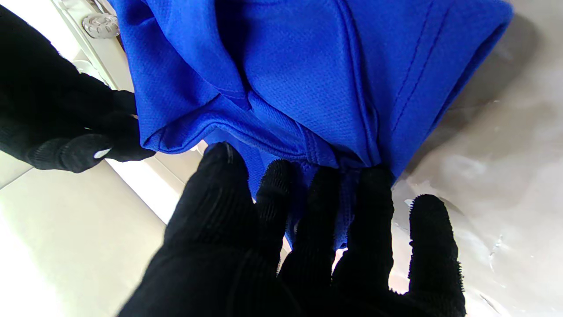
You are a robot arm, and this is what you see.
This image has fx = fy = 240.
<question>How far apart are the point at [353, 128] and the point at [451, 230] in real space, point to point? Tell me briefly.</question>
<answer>Close to 6.6 centimeters.</answer>
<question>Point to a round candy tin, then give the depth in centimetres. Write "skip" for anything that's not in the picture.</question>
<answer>skip</answer>
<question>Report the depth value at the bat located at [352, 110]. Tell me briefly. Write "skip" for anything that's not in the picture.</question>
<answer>skip</answer>
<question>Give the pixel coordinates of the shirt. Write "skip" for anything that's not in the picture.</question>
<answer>[308, 66]</answer>
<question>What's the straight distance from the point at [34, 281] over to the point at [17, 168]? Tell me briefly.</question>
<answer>They're about 24.4 centimeters apart.</answer>
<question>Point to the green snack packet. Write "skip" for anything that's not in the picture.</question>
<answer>skip</answer>
